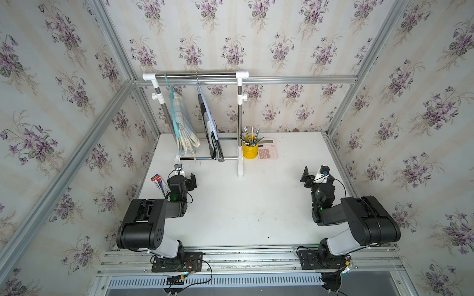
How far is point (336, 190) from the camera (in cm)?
96.6
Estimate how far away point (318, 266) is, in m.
0.734
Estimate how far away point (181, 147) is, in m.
0.910
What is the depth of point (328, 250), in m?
0.652
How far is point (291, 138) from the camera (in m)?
1.226
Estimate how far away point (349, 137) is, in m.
1.083
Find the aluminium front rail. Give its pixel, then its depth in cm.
(258, 261), 76.1 cm
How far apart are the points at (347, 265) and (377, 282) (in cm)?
13.1
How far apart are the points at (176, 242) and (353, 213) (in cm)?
57.6
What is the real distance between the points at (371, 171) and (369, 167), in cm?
2.4
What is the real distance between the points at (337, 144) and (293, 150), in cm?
32.9
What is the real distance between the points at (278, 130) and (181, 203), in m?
0.838
